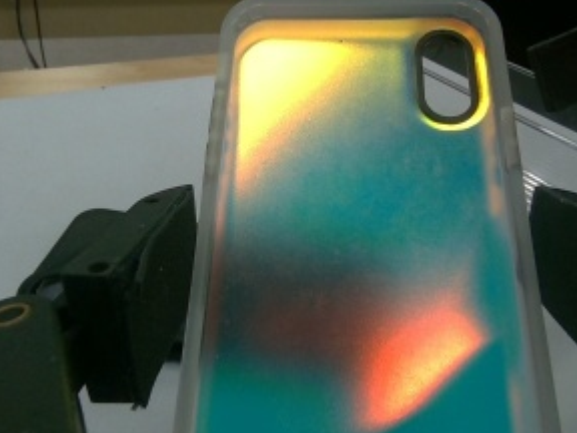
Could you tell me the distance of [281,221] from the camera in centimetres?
8.9

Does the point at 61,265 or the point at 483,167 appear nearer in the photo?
the point at 483,167

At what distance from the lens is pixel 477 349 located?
0.08 meters

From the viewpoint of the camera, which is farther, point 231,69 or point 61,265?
point 61,265

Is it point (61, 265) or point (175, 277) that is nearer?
point (175, 277)

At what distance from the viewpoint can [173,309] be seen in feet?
0.28

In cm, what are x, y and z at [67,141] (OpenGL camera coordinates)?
(-14.8, 5.1, -30.0)

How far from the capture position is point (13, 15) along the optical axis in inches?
34.33

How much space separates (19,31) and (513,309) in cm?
107.3

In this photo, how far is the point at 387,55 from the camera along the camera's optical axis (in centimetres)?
9.7

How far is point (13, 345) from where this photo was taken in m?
0.06

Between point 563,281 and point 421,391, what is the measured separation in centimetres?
3.7

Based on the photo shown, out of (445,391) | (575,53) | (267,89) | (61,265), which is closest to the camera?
(445,391)

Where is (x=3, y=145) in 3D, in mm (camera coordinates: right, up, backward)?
(-181, 45, -286)

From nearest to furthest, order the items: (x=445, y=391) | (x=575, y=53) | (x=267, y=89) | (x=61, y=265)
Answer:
(x=445, y=391), (x=267, y=89), (x=575, y=53), (x=61, y=265)

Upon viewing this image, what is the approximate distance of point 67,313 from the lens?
7.2cm

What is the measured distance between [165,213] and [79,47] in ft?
3.53

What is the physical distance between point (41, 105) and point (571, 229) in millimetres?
358

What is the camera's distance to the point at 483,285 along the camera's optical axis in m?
0.08

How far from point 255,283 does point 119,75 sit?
1.356ft

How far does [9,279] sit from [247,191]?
16.7 cm

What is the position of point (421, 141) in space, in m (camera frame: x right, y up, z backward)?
(0.028, 0.016, -0.090)

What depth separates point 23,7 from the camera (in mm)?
874
